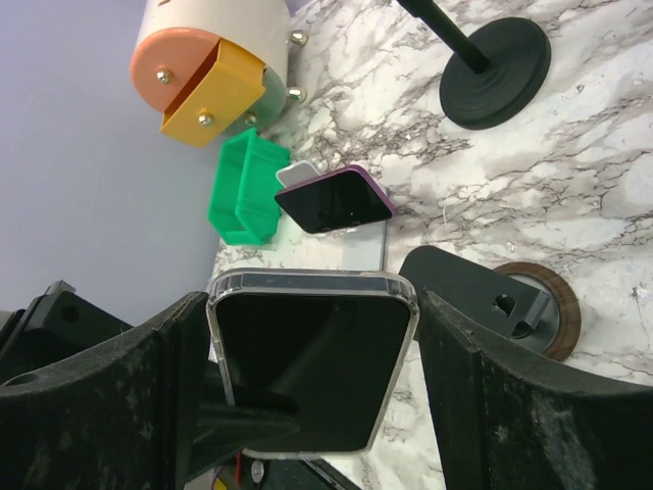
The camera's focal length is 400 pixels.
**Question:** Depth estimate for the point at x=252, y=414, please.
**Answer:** 18.3 cm.

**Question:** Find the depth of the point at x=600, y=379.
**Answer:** 6.8 cm.

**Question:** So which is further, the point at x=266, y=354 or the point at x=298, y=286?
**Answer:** The point at x=266, y=354.

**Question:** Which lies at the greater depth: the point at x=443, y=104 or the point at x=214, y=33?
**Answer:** The point at x=214, y=33.

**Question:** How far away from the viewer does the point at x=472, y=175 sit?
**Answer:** 40.1 cm.

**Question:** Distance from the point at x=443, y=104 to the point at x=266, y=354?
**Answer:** 36.7 cm.

